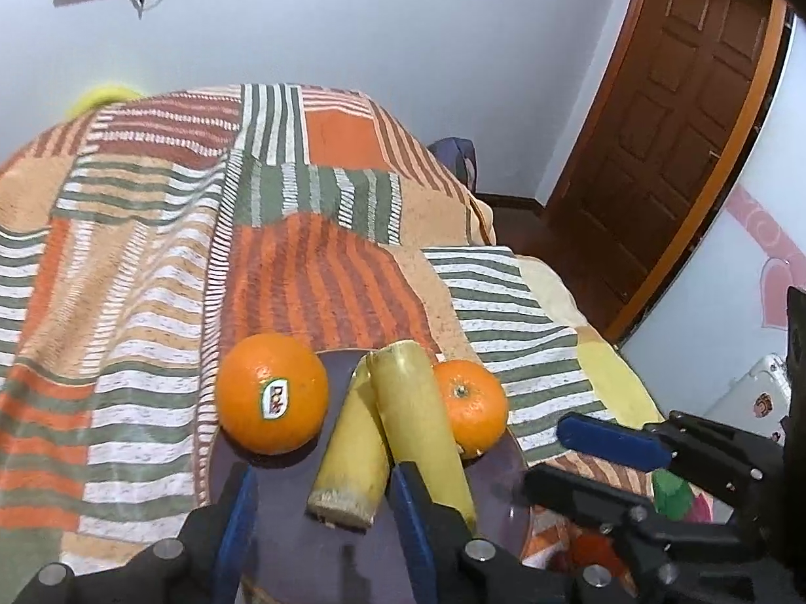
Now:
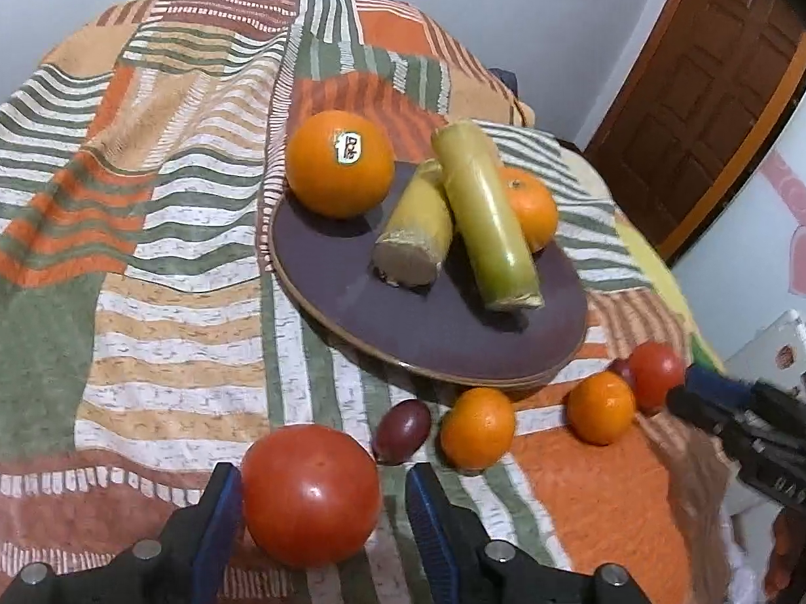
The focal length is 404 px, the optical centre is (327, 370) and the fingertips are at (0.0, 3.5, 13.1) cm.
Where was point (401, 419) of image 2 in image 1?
out of view
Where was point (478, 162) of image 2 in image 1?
[415, 397]
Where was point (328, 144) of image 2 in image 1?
[252, 399]
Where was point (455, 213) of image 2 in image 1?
[391, 449]
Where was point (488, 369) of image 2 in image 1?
out of view
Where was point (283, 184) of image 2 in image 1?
[216, 418]
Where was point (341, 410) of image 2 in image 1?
out of view
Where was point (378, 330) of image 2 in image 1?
[316, 588]
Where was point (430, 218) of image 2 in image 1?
[363, 470]
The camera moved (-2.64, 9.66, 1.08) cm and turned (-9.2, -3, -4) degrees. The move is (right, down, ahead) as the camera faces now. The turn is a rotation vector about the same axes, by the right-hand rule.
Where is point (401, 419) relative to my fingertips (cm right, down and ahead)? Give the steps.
In image 1: out of view, so can't triangulate
Depth by eye ≈ 15.4 cm
Right of the camera = (x − centre x) × depth ÷ focal length = (401 − 327) × 15.4 ÷ 404 = 2.8 cm
Down from the camera = (y − centre y) × depth ÷ focal length = (419 − 370) × 15.4 ÷ 404 = 1.9 cm
From the fingertips = (right, down, depth) − fingertips = (2.8, 1.9, 15.4) − (0.0, 3.5, 13.1) = (2.8, -1.6, 2.3) cm
If I closed now, would that point be between the fingertips? no
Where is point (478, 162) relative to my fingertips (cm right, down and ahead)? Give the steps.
In image 1: (415, 397)
Lens distortion: too large to triangulate
Depth by eye ≈ 18.5 cm
Right of the camera ≈ 8.1 cm
Down from the camera ≈ -11.2 cm
From the fingertips = (right, down, depth) − fingertips = (8.1, -11.2, 18.5) − (0.0, 3.5, 13.1) = (8.1, -14.7, 5.4) cm
If I closed now, would that point be between the fingertips? no
